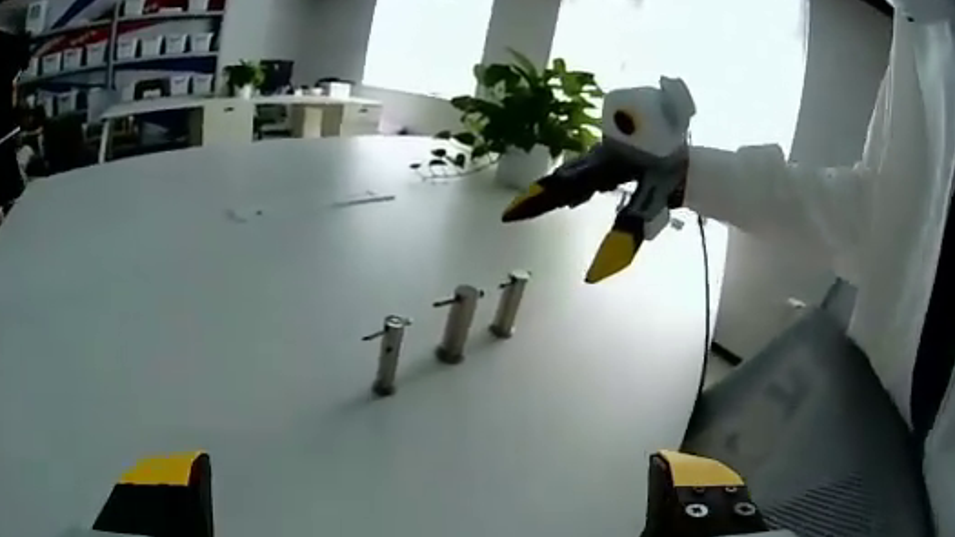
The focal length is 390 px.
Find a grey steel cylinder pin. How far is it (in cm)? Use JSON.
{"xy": [513, 288], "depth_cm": 35.2}
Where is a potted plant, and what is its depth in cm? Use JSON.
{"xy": [530, 115], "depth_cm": 83.3}
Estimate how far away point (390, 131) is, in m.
3.760
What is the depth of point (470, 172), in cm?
100.3
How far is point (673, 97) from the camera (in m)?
0.237
